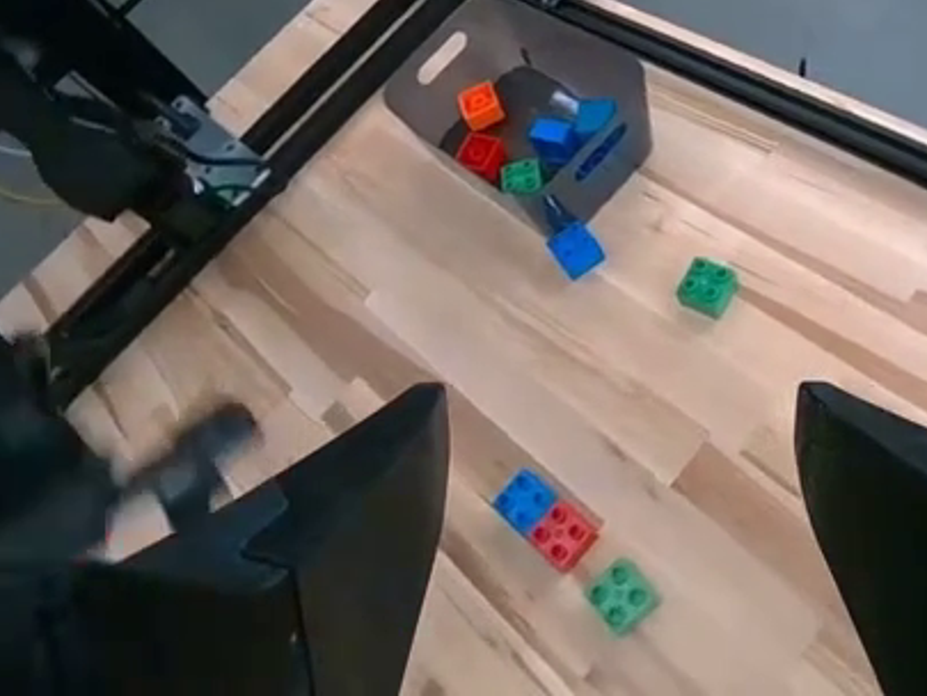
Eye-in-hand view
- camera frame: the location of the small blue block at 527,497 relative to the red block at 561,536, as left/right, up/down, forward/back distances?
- 2.2 centimetres left, then 2.1 centimetres up, then 1.3 centimetres forward
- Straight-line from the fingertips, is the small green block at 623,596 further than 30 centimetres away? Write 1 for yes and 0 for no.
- 1
